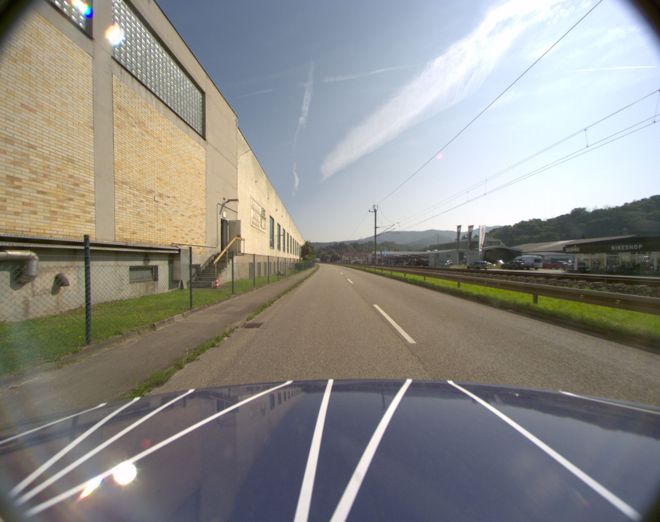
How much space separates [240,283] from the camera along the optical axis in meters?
14.5

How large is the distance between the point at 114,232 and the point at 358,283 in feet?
42.8

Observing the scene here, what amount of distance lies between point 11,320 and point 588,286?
58.7 ft

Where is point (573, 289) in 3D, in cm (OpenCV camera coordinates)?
(996, 105, 955)

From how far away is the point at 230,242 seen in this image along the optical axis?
46.0 feet

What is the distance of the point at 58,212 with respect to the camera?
5.71 meters

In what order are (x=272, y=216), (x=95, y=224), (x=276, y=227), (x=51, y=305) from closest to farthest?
(x=51, y=305) < (x=95, y=224) < (x=272, y=216) < (x=276, y=227)

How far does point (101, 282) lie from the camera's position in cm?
676

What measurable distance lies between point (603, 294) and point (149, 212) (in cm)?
1658

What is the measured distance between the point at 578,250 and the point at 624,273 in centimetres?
719

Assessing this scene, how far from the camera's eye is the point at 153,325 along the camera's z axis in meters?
5.39

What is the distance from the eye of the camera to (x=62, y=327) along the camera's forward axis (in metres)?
5.01

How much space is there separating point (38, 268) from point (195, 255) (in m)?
5.72

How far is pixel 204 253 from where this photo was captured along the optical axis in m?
11.7

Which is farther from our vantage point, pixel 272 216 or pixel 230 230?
pixel 272 216

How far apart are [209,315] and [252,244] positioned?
14188 millimetres

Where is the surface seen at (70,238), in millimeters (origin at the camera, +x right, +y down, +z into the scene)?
(-6722, -647, 5971)

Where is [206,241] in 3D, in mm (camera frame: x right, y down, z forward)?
(-6434, -1146, 11987)

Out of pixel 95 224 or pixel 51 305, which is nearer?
pixel 51 305

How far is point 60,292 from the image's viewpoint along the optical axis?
5.61m

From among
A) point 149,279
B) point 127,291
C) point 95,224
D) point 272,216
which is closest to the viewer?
point 95,224

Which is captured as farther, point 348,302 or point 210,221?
point 210,221

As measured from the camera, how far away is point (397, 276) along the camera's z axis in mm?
20137
